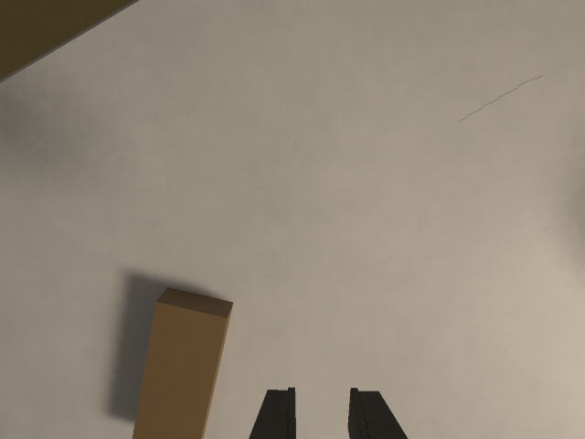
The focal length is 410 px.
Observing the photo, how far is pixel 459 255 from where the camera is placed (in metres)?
0.200

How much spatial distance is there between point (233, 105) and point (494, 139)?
0.121 meters

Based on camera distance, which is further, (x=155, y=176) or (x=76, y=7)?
(x=76, y=7)

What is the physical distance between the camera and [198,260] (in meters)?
0.204

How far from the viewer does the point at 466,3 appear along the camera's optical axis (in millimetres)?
174

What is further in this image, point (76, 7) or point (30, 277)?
point (76, 7)

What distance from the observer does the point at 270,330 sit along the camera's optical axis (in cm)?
21.2

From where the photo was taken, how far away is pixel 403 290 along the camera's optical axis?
0.205 m

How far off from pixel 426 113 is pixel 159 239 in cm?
14.1

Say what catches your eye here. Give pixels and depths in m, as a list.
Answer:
- block (181, 365): 0.198 m

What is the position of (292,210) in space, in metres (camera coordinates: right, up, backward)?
(0.000, 0.004, -0.197)

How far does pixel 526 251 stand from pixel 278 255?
0.122 meters

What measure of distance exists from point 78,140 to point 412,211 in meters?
0.162

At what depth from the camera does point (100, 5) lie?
0.941 m

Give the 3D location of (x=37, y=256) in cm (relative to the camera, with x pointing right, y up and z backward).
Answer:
(-12.9, -1.9, -20.5)

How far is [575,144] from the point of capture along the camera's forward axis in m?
0.186

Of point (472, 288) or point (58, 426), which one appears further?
point (58, 426)

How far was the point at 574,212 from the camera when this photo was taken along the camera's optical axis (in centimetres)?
19.4
